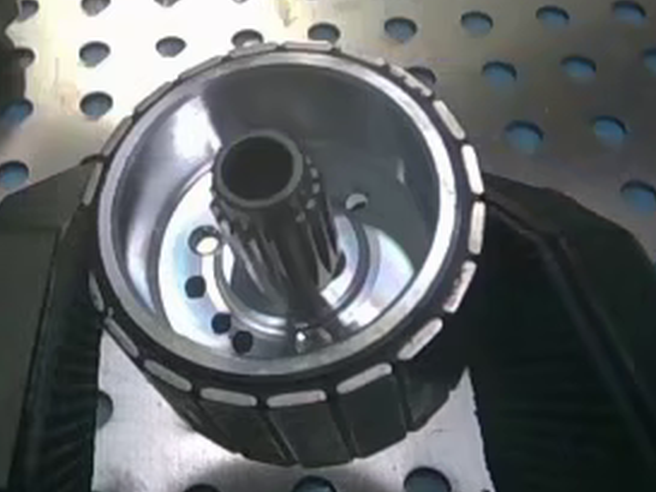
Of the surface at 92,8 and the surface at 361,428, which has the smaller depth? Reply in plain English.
Of the surface at 92,8 and the surface at 361,428, nearest the camera position is the surface at 361,428.

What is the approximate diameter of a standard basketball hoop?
A standard basketball hoop has an inner diameter of about 46 centimetres, or 18 inches.

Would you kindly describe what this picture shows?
The picture shows a round, hollow mechanical component positioned between two dark gripper fingers above a metal sheet with rows of holes.

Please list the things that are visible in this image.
A hollow cylindrical metal part with a central splined shaft, two dark gripper fingers and a perforated metal surface are visible.

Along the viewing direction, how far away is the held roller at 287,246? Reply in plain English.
The camera's distance to the held roller at 287,246 comes out to 8.8cm.

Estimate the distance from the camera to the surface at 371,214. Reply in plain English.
The depth of the surface at 371,214 is 9.7cm.

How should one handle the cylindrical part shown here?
Grip its outer sides firmly and evenly.

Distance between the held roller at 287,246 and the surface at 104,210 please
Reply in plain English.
Taking depth into account, the held roller at 287,246 and the surface at 104,210 are 2.1cm apart.

